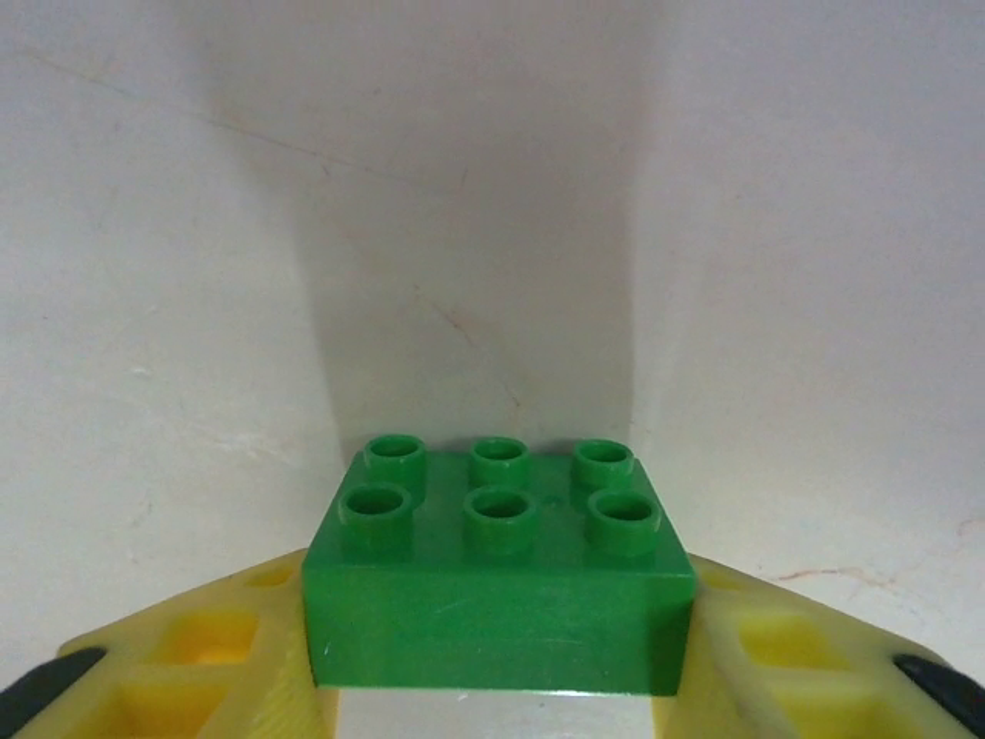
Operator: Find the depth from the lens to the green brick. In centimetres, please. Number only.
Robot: 7.4
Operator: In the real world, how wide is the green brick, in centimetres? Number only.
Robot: 4.8
